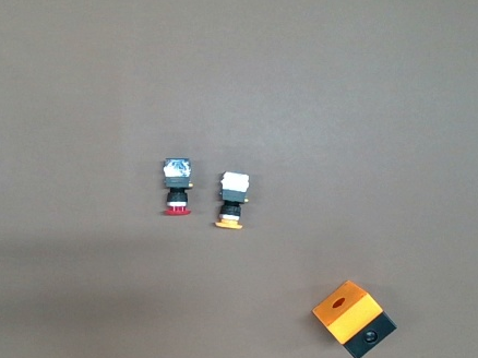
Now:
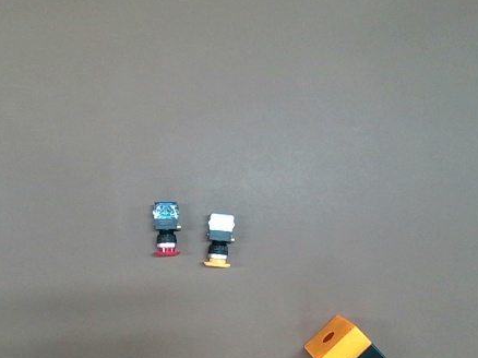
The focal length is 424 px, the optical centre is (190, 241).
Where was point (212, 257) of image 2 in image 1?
[224, 217]
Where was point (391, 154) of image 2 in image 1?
[417, 115]
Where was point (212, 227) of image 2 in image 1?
[225, 186]
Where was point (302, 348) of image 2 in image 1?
[311, 312]
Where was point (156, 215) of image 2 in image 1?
[167, 172]
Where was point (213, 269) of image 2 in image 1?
[224, 230]
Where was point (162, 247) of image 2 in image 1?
[172, 205]
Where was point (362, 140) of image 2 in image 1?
[388, 98]
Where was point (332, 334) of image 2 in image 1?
[342, 300]
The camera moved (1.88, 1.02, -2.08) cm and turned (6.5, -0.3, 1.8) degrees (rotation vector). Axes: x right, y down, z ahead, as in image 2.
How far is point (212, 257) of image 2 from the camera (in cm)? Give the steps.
Same point in image 1: (224, 217)
Lens distortion: small
With the camera's turn undone = (224, 217) rotated by (-6.5, 0.3, -1.8) degrees = (226, 264)
Parallax in x = 226 - 212 = 14 px
Pixels from centre = 226 - 190 = 36 px
Depth = (focal length · move right - pixels from centre · move ahead) / parallax = (424 · 1.88 - 36 · (-2.08)) / 14 = (797.12 - (-74.88)) / 14 = 872 / 14 = 62.3 cm
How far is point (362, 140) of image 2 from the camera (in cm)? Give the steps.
Same point in image 1: (388, 98)
Lens distortion: small
With the camera's turn undone = (388, 98) rotated by (-6.5, 0.3, -1.8) degrees = (381, 144)
Parallax in x = 381 - 362 = 19 px
Pixels from centre = 381 - 190 = 191 px
Depth = (focal length · move right - pixels from centre · move ahead) / parallax = (424 · 1.88 - 191 · (-2.08)) / 19 = (797.12 - (-397.28)) / 19 = 1194.4 / 19 = 62.9 cm
